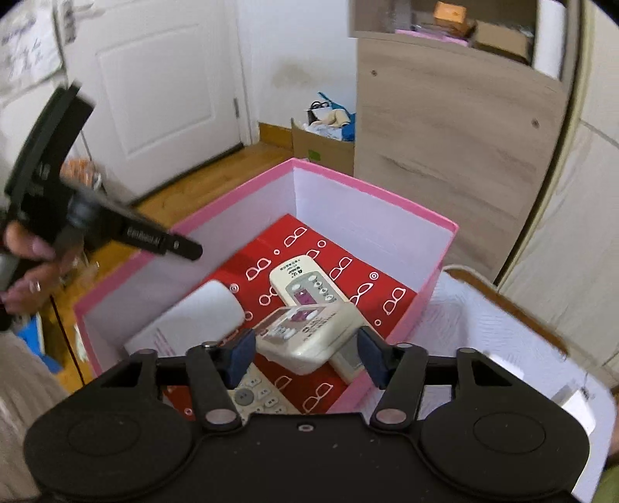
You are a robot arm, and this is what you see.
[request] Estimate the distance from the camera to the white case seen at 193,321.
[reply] 25.9 cm
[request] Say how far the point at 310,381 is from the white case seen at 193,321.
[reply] 12.4 cm
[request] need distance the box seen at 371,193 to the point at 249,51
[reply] 136.0 cm
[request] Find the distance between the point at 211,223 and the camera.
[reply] 27.7 cm
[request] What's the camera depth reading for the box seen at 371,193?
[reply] 27.8 cm
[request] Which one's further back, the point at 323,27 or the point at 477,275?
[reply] The point at 323,27
